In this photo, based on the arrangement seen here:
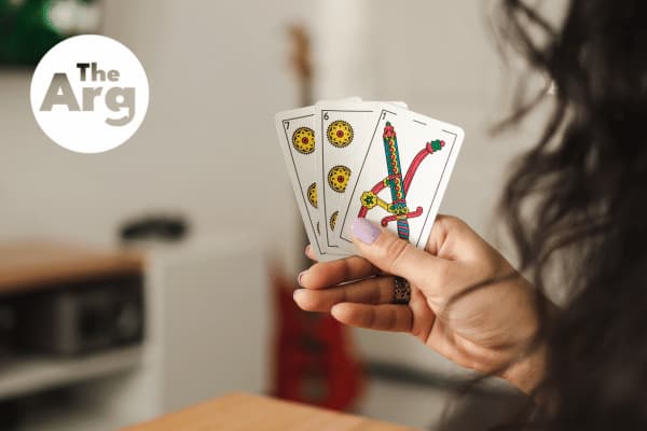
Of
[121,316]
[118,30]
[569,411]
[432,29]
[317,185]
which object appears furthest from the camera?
[432,29]

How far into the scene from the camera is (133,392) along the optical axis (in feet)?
7.97

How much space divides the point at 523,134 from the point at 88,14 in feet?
5.39

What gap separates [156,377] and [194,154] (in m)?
1.01

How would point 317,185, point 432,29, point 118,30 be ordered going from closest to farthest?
point 317,185 → point 118,30 → point 432,29

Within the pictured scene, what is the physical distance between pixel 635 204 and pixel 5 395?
1.89 metres

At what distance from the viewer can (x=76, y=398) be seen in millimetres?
2578

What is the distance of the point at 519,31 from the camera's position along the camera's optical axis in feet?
2.18

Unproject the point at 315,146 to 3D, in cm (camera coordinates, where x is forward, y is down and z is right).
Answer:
(98, -9, -1)

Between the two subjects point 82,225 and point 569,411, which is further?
point 82,225

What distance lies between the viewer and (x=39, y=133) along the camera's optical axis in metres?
2.55

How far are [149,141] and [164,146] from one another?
3.1 inches

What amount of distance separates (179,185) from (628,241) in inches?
103

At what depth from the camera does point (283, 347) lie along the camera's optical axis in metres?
2.99

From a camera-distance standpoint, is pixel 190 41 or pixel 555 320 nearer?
pixel 555 320

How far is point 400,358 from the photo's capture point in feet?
11.3

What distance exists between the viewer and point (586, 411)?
54cm

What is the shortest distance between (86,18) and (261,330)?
1144 millimetres

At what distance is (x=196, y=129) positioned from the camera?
3088 mm

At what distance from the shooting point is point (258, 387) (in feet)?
8.89

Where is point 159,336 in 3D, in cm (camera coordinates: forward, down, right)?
(237, 36, -49)

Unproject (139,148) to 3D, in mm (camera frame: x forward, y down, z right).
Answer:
(2863, -242, -661)

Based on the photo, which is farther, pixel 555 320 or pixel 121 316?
pixel 121 316
